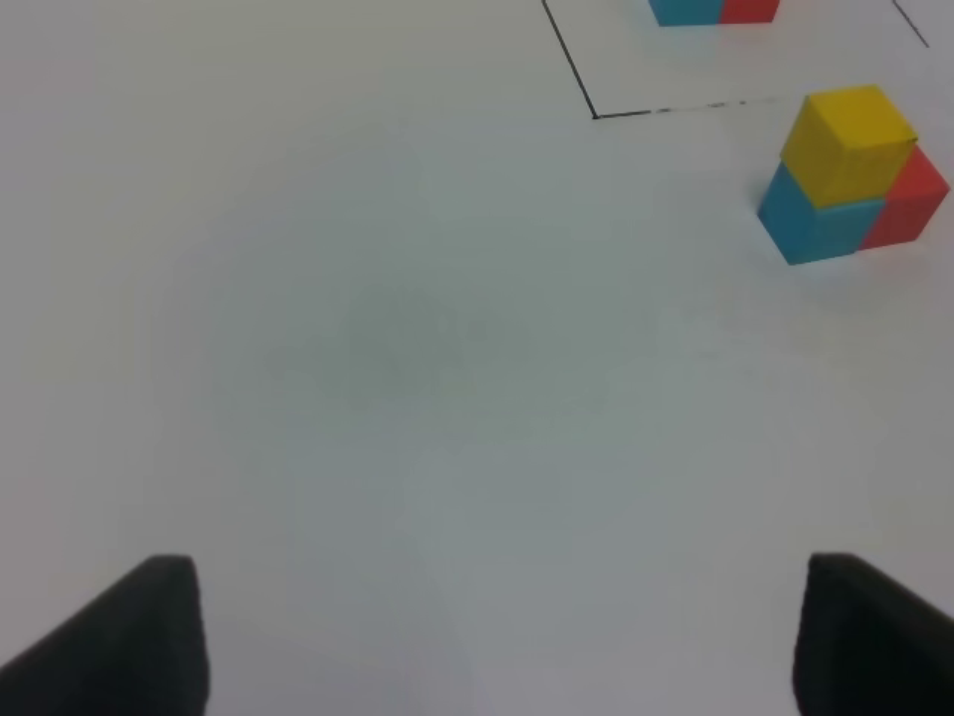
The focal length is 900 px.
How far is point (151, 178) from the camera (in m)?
0.449
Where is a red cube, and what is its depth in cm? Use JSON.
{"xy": [918, 190], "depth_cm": 45.2}
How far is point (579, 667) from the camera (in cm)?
33.5
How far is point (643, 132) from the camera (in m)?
0.511
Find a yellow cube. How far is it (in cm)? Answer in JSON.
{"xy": [850, 145], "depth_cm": 40.9}
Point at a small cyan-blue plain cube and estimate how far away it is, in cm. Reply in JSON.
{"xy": [807, 231], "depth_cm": 45.2}
